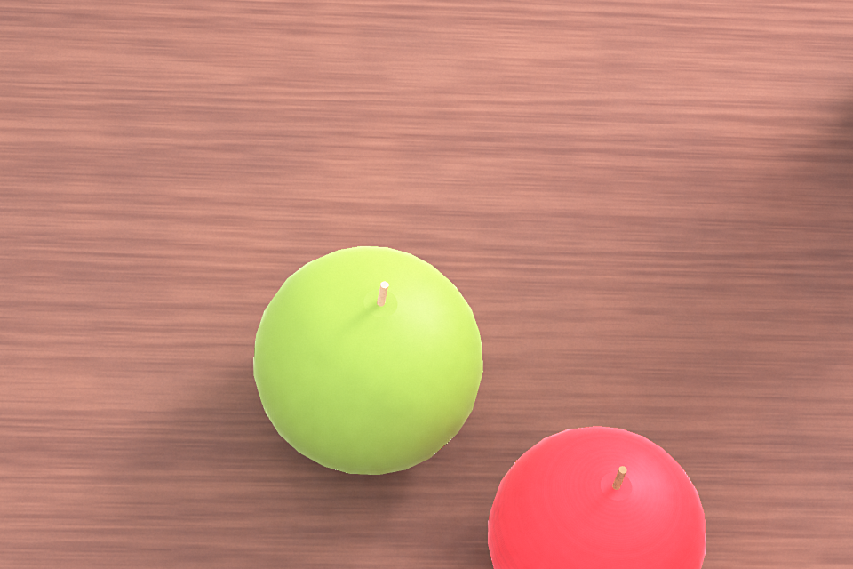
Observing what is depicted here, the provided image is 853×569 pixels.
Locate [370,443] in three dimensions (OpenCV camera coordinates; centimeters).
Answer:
(-1.7, 4.9, 76.8)

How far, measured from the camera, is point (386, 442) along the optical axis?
768 mm

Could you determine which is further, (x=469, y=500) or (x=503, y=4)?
(x=503, y=4)

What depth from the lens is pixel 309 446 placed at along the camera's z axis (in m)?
0.777

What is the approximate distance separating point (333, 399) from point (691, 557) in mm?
120

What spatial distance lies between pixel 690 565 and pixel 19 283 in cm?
24.7

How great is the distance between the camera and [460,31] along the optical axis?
92.0 cm

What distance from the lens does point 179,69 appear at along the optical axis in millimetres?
892

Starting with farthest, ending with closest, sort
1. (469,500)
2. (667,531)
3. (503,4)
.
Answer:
(503,4) > (469,500) > (667,531)

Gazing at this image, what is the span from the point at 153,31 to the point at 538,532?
26.3 centimetres

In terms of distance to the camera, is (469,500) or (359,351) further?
(469,500)

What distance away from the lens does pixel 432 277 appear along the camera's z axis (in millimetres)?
781

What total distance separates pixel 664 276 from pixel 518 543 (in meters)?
0.155

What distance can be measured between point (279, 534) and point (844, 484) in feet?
0.631

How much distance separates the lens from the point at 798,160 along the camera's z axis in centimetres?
90.7

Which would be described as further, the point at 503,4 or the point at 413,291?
the point at 503,4

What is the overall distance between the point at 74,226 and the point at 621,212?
194mm

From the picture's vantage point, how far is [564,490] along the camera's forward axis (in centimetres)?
74.7

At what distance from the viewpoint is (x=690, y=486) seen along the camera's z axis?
0.764 meters

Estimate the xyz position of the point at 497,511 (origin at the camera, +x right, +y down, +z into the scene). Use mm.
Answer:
(22, 70, 764)

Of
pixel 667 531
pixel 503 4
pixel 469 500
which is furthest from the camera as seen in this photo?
pixel 503 4

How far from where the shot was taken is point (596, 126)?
0.904m

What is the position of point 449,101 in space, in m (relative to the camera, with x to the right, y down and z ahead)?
(0.008, -0.066, 0.901)
